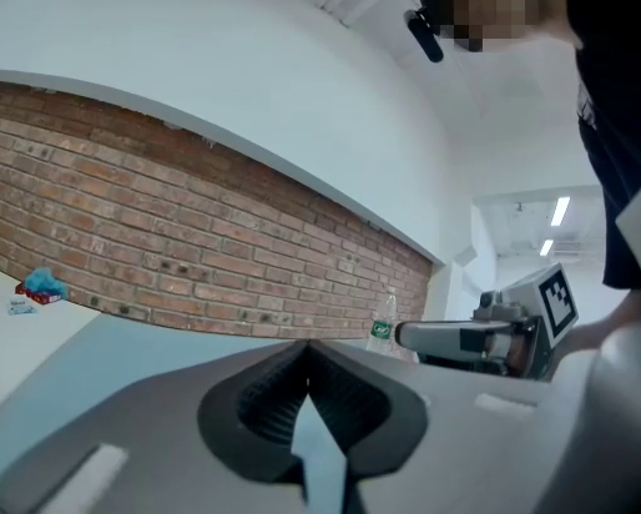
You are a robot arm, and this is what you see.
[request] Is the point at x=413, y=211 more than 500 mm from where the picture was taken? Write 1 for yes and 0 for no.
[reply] 1
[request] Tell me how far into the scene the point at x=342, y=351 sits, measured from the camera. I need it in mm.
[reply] 99 mm.
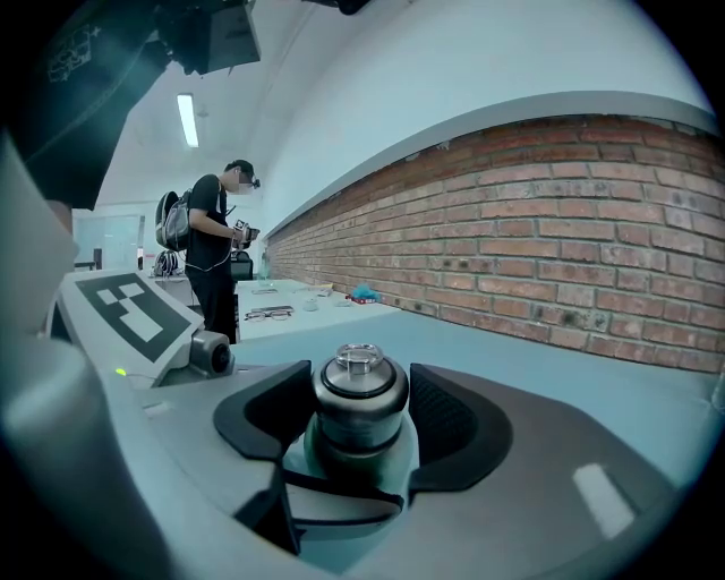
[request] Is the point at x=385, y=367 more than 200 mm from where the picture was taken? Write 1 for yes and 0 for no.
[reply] 0
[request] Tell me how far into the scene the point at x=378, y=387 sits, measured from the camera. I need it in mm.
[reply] 69 mm.
